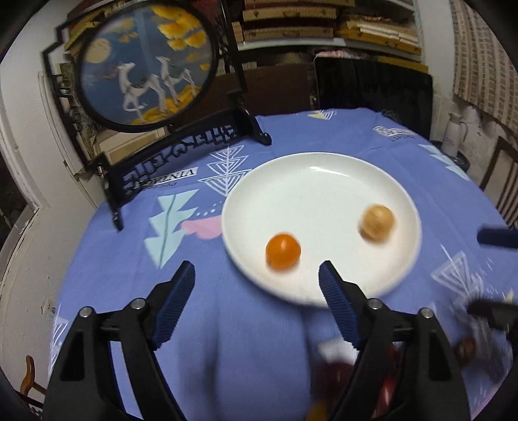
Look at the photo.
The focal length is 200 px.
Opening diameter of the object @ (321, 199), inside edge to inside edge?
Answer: 25 centimetres.
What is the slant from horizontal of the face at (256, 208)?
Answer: 23 deg.
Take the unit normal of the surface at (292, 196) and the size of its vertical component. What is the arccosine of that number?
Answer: 3 deg.
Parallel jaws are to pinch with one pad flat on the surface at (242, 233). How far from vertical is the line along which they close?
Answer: 41 deg.
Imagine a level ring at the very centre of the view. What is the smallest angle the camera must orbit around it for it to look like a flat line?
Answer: 43 deg.
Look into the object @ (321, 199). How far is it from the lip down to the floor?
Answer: 3 centimetres.
